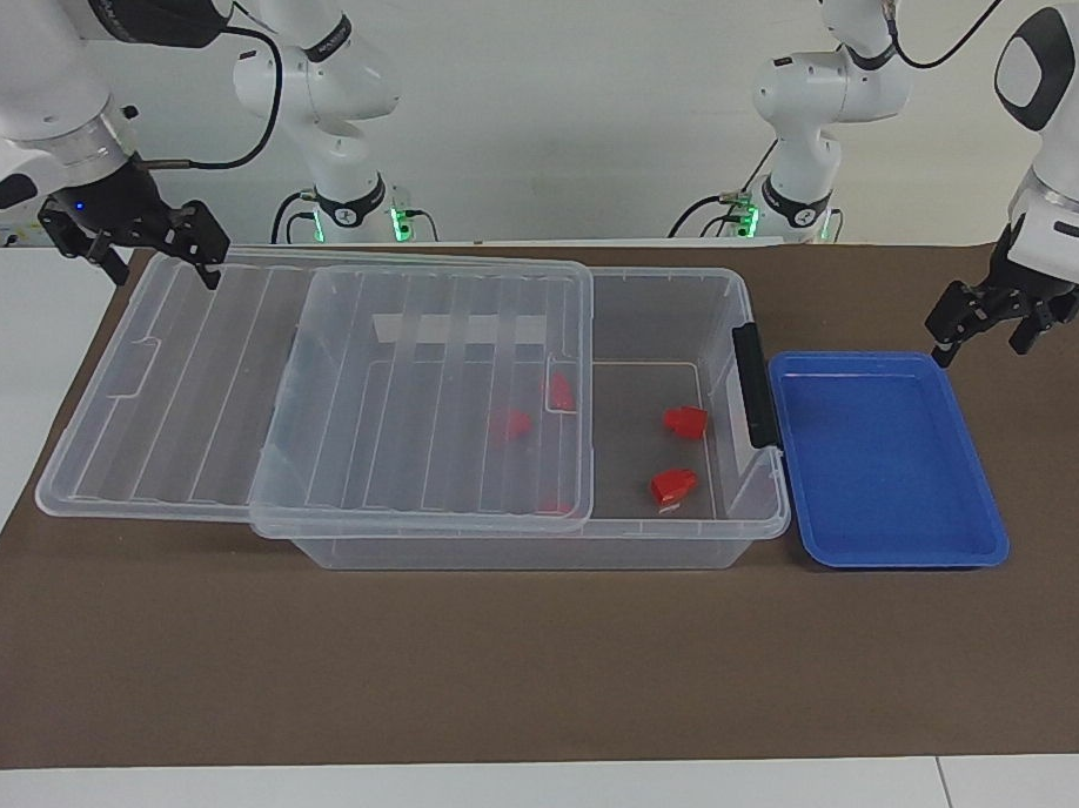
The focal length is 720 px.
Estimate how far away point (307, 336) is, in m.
0.897
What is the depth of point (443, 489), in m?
0.774
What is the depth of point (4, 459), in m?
0.986
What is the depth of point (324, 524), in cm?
74.9
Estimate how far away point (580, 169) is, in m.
1.888
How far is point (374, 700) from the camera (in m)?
0.818
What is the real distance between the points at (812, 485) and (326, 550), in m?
0.644
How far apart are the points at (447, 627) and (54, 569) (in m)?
0.499
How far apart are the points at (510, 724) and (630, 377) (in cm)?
50.5
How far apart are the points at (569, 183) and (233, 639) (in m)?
1.415
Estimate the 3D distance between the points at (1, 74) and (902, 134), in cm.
186.9
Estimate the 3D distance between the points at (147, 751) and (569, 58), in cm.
148.4
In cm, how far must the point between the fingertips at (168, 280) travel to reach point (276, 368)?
16.5
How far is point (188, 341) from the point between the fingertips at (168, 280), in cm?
16.9
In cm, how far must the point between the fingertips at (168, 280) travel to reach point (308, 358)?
18.7
